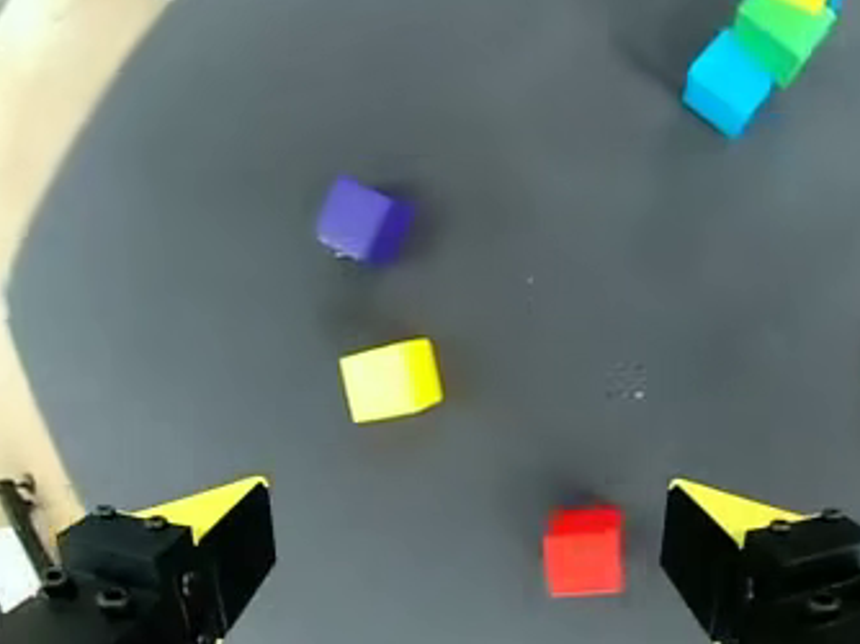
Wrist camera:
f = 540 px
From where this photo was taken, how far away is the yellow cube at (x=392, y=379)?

22.9 centimeters

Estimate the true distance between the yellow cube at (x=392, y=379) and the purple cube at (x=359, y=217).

7.3 centimeters

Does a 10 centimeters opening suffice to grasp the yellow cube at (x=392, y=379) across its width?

yes

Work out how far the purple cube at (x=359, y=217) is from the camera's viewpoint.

23.7 centimeters

